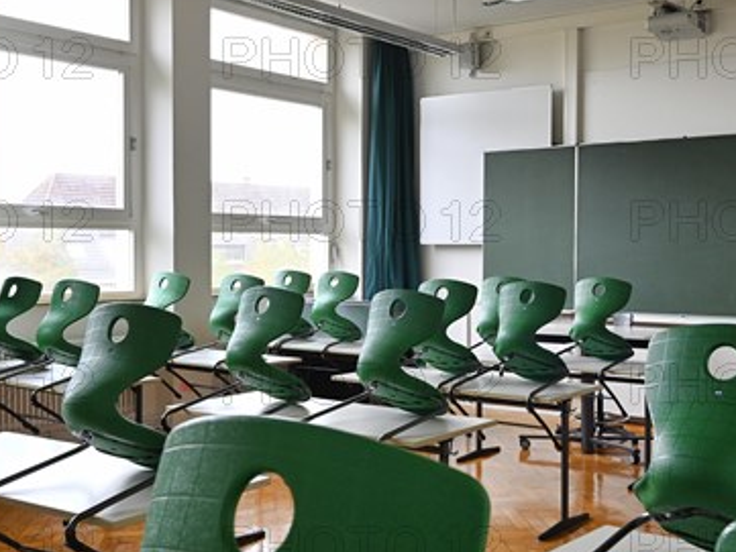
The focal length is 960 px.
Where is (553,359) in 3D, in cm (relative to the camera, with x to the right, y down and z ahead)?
(86, 39, 442)

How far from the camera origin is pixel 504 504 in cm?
497

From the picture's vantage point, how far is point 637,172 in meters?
7.45

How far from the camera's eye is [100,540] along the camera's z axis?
14.4 feet

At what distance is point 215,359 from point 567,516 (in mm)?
2178

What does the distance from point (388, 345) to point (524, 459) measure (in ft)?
9.10

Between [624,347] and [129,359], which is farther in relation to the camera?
[624,347]

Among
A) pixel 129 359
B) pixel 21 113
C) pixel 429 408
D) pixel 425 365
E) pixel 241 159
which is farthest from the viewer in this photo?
pixel 241 159

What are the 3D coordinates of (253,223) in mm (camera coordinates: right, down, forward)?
(-945, -441, 8032)

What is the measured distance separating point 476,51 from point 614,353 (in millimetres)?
4125

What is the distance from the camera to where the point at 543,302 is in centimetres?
434

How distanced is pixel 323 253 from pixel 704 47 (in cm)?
371

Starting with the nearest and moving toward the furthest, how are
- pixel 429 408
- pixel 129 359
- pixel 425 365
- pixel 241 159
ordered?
pixel 129 359
pixel 429 408
pixel 425 365
pixel 241 159

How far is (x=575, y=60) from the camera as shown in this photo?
314 inches

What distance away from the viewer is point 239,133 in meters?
7.95

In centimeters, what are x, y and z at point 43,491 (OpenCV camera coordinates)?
(-88, 59, 265)

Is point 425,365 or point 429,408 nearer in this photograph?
point 429,408

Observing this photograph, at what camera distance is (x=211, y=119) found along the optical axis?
24.2ft

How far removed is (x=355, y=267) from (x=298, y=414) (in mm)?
5021

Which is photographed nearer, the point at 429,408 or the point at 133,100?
the point at 429,408

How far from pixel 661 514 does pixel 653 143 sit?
6035mm

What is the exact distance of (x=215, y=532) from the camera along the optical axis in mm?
1122

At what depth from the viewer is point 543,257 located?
7969mm
